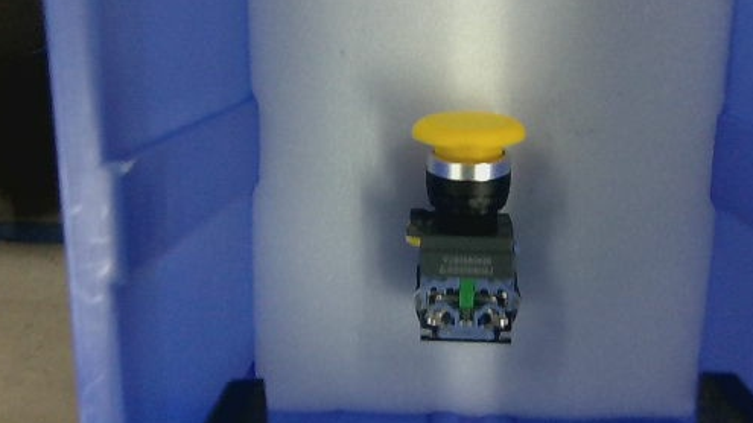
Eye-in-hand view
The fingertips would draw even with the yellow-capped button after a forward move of 8.2cm.
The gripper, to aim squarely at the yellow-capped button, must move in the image up.
